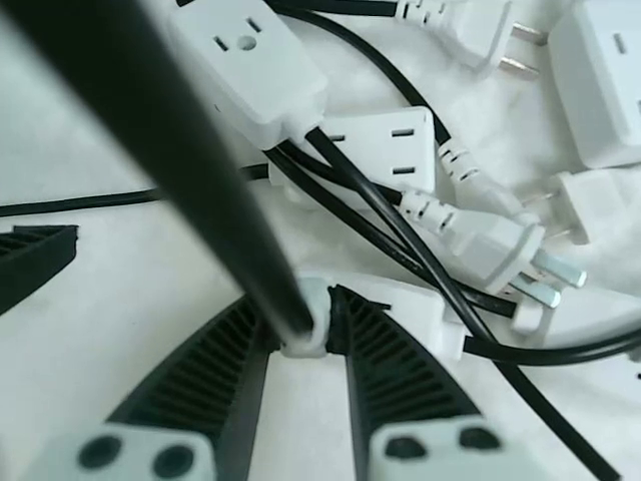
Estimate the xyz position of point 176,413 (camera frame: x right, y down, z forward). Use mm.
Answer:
(-29, 32, 84)

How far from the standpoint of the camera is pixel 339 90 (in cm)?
15.6

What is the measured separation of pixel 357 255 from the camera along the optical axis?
0.498ft

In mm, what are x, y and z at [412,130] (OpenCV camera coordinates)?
(25, -34, 138)

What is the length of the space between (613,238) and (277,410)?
12.1cm

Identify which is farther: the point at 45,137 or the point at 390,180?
the point at 45,137

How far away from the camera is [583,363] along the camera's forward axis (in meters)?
0.130

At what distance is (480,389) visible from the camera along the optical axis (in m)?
0.145

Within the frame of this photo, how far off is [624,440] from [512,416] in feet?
0.112

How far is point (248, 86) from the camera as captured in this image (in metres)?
0.126

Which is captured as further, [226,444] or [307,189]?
[307,189]

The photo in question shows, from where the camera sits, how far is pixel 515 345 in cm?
14.4

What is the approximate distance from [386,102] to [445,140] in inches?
0.95

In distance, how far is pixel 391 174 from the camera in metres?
0.137

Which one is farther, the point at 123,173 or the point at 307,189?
the point at 123,173

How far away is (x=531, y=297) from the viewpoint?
13.6cm

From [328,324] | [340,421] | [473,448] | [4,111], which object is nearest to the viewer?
[473,448]

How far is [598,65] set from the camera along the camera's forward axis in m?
0.126

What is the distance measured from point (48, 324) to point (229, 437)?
0.116 metres

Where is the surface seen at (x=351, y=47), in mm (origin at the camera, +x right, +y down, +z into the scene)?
(7, -67, 157)

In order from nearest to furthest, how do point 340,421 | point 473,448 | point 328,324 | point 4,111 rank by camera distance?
1. point 473,448
2. point 328,324
3. point 340,421
4. point 4,111

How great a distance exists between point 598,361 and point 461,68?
0.101 meters

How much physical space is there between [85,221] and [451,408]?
0.462 feet
